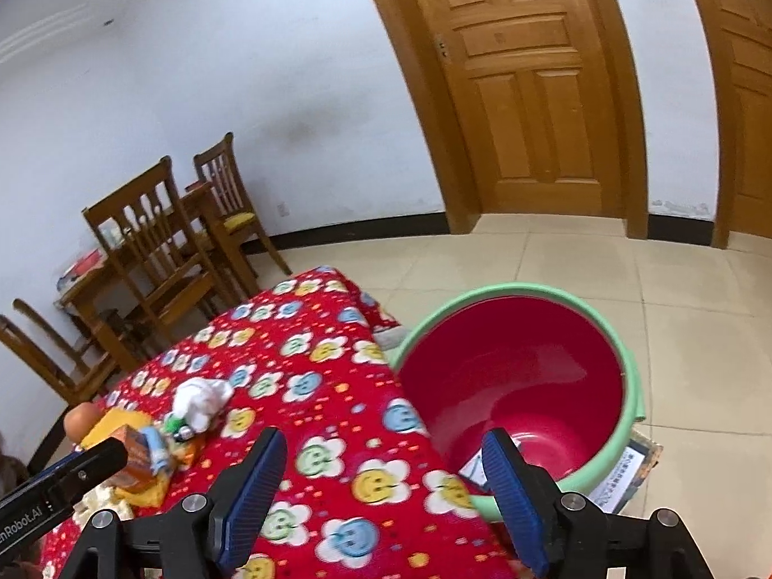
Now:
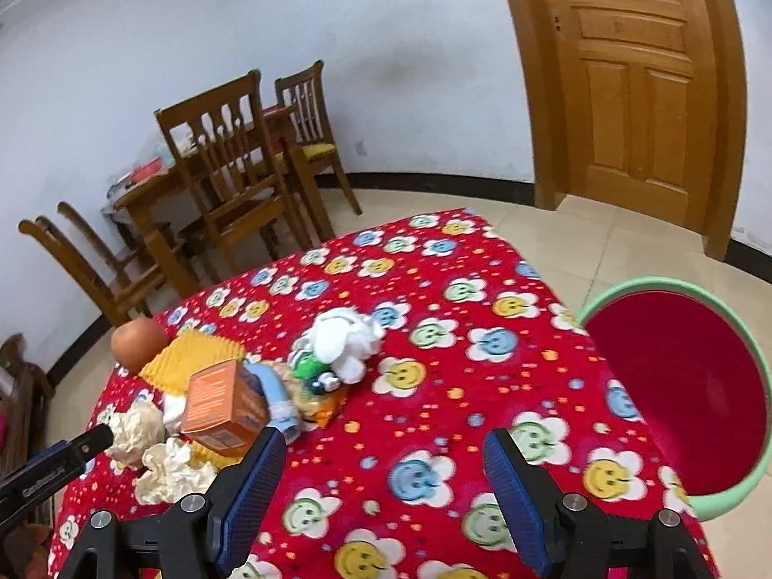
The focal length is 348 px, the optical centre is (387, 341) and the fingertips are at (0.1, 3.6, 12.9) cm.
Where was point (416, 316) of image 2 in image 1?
[258, 373]
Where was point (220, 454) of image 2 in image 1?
[127, 492]
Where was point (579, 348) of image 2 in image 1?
[370, 376]
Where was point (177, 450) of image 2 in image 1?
[102, 492]
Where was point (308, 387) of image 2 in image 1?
[174, 437]
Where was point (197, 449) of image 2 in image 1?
[114, 489]
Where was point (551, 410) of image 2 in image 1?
[333, 432]
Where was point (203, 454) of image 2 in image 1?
[118, 492]
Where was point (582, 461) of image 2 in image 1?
[352, 473]
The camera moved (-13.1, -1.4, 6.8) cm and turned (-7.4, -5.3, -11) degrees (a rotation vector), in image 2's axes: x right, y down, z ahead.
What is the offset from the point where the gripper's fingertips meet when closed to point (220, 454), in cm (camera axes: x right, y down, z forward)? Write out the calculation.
Same point in image 1: (127, 492)
Lens distortion: too large to triangulate
Estimated depth ≈ 21.5 cm
Right of the camera ≈ -11.7 cm
Down from the camera ≈ 7.9 cm
From the fingertips = (right, down, depth) − fingertips = (-11.7, 7.9, 21.5) − (0.1, 3.6, 12.9) = (-11.8, 4.3, 8.6) cm
Between the fingers? no
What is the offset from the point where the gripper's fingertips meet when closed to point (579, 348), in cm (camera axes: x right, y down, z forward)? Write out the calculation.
Same point in image 1: (370, 376)
Lens distortion: too large to triangulate
Estimated depth ≈ 22.9 cm
Right of the camera ≈ 14.2 cm
Down from the camera ≈ 0.5 cm
From the fingertips = (right, down, depth) − fingertips = (14.2, 0.5, 22.9) − (0.1, 3.6, 12.9) = (14.1, -3.1, 10.0) cm
Between the fingers? no
